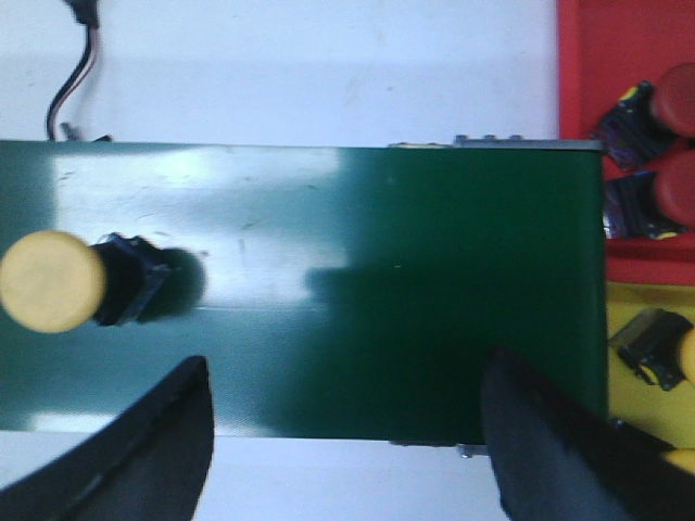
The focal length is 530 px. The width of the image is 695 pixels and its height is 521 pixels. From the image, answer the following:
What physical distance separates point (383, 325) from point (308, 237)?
0.058 m

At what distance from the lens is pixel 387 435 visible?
0.263 m

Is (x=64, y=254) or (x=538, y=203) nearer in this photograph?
(x=64, y=254)

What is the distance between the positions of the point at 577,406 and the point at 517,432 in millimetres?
14

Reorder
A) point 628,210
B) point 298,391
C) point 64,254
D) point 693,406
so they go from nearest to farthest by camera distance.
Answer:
point 64,254, point 298,391, point 628,210, point 693,406

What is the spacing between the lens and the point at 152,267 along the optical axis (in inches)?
9.45

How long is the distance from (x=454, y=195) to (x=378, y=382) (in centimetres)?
10.1

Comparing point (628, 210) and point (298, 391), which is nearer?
point (298, 391)

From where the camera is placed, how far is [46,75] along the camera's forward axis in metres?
0.344

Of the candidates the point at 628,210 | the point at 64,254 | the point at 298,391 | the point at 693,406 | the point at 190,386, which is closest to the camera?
the point at 190,386

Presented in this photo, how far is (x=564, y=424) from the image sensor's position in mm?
82

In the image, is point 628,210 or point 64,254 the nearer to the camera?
point 64,254

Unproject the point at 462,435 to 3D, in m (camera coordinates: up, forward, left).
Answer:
(-0.092, 0.263, -0.058)

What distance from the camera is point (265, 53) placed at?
1.134 ft

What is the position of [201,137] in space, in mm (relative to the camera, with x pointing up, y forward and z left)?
(70, 341, 91)

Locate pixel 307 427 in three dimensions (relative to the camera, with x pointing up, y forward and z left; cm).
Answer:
(-8.8, 26.3, 1.8)

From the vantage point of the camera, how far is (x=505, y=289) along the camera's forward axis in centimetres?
26.7

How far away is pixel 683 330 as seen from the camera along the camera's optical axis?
29.3cm

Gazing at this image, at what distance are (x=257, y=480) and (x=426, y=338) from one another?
15.1 centimetres

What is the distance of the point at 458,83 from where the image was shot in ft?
1.130

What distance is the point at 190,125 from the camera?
0.342 meters

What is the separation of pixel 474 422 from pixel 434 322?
0.052m

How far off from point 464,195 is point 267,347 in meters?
0.124
